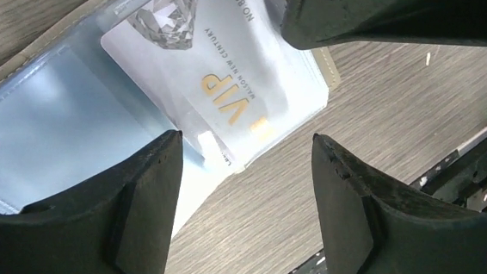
So how far away from us is the unfolded grey-brown fold-over card holder @ [16, 135] in this picture?
A. 26 cm B. 13 cm
B.
From the wrist camera view, is the unfolded grey-brown fold-over card holder @ [16, 135] on the gripper's left side?
A. No B. Yes
B.
